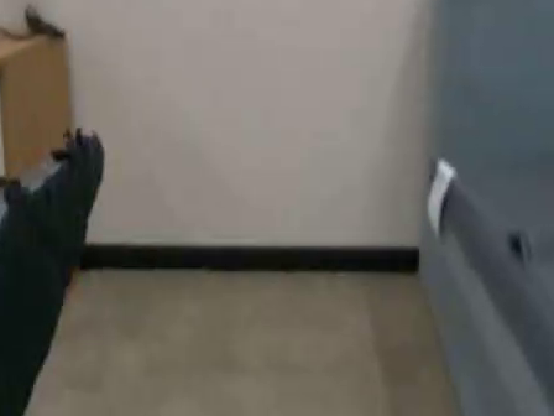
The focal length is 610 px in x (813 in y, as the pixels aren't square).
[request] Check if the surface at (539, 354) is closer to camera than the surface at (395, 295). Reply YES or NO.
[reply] YES
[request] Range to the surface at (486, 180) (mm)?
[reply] approximately 1004 mm
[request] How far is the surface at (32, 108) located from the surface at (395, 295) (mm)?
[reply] approximately 832 mm
